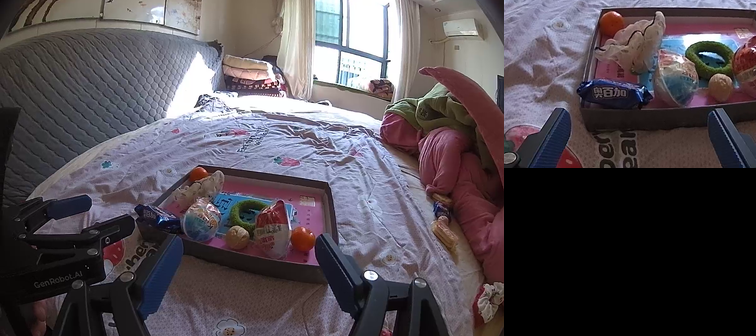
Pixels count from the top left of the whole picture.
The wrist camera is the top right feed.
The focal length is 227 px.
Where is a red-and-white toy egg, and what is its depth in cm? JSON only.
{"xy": [753, 73], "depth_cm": 24.6}
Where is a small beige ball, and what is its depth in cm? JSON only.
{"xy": [720, 88], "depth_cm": 25.1}
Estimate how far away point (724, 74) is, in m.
0.280
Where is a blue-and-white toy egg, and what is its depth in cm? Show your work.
Location: (676, 82)
Endpoints: (654, 74), (698, 84)
Size in the image = sqrt((698 - 654)^2 + (84 - 74)^2) = 45 px
Actual size: about 4.9 cm
Depth = focal length * actual size / size in the image = 227 * 4.9 / 45 = 24.7 cm
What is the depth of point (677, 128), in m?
0.236
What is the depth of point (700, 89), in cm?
28.1
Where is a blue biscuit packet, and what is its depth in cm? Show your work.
Location: (614, 93)
Endpoints: (612, 109), (616, 81)
Size in the image = sqrt((616 - 612)^2 + (109 - 81)^2) = 28 px
Actual size: about 2.8 cm
Depth = focal length * actual size / size in the image = 227 * 2.8 / 28 = 22.7 cm
